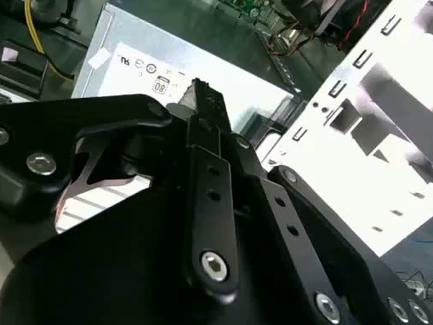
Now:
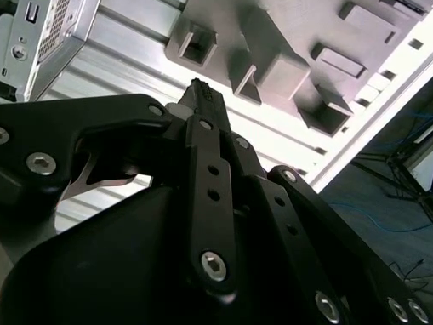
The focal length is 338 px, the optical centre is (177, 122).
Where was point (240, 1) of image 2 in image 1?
[377, 76]
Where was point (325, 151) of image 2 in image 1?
[422, 196]
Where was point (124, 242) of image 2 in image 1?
on the gripper
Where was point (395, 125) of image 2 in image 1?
hidden
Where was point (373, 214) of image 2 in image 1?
hidden
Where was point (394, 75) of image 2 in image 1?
out of view
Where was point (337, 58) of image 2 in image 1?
out of view
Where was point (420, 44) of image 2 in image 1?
out of view
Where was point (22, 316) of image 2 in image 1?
on the gripper
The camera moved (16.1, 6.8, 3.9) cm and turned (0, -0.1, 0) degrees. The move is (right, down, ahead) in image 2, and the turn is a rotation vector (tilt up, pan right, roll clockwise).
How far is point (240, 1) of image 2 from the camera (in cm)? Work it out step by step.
In image 1: (377, 76)
Lens distortion: small
Without the rotation = (377, 76) rotated by (0, 0.1, 0) degrees = (378, 76)
Disparity in x = 378 - 240 = 138 px
Pixels from centre = 378 - 177 = 201 px
Depth = (focal length · move right - pixels from centre · move ahead) / disparity = (338 · 16.1 - 201 · 3.9) / 138 = (5441.8 - 783.9) / 138 = 4657.9 / 138 = 33.8 cm
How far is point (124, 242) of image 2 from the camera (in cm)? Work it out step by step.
In image 1: it moves with the camera, so can't triangulate
Depth by eye ≈ 7.0 cm
